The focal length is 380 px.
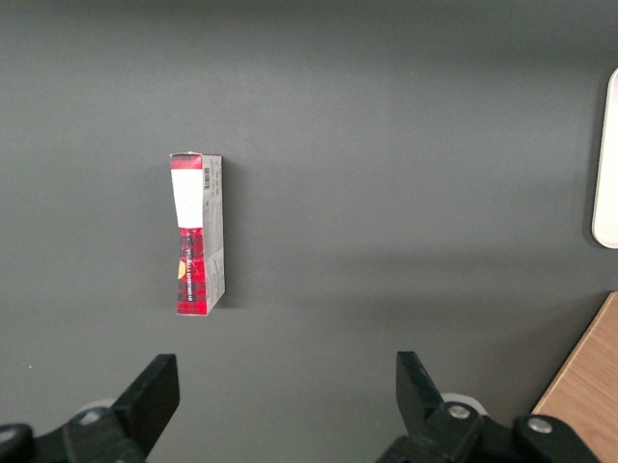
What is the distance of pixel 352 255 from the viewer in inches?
21.68

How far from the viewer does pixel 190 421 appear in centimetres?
60.3

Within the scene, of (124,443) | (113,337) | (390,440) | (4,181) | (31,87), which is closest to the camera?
(124,443)

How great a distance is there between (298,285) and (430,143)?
27.6cm

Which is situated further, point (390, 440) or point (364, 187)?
point (390, 440)

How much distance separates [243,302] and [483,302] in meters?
0.361

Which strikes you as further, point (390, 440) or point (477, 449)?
point (390, 440)

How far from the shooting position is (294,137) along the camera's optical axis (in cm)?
51.9

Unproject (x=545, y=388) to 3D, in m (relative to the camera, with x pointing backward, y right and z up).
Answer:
(-0.588, 0.369, -0.240)

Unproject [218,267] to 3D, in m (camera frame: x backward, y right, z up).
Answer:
(-0.517, -0.128, -0.043)

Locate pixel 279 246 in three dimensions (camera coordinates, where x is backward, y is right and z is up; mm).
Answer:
(-549, -47, -14)

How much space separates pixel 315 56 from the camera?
1.638 feet

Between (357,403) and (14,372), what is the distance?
54.2 cm

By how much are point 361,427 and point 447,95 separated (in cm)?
52.4

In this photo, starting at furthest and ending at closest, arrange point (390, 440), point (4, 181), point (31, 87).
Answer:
point (390, 440) > point (31, 87) > point (4, 181)

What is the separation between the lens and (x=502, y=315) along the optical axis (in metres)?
0.567

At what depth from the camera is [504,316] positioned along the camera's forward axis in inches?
22.32

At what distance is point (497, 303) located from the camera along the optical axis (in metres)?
0.563

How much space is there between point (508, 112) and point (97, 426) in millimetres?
574

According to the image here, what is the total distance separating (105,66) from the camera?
0.500 m

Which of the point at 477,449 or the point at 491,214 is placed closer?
the point at 477,449

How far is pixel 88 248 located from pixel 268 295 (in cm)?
27.4

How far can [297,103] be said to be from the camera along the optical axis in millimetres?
511
